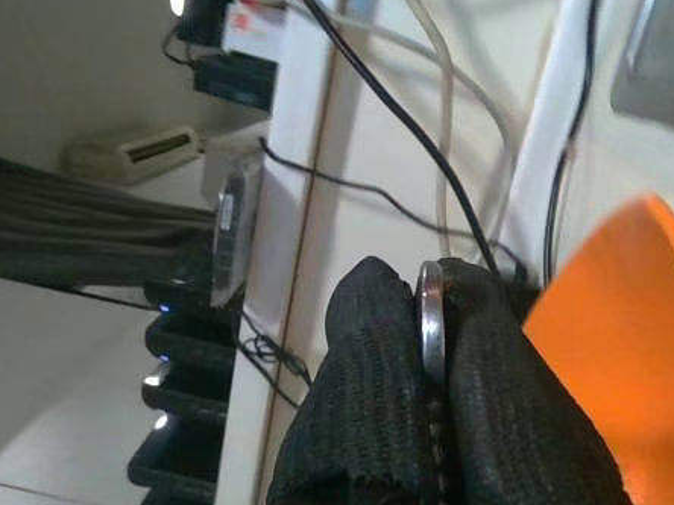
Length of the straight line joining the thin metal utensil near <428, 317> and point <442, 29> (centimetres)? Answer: 45.0 centimeters
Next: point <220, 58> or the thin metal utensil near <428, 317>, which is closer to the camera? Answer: the thin metal utensil near <428, 317>
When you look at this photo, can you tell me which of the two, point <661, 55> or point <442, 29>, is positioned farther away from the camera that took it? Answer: point <442, 29>
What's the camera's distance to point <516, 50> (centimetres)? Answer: 48.2 centimeters
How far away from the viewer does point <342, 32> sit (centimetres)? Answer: 47.8 centimeters
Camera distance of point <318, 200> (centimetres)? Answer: 53.2 centimeters
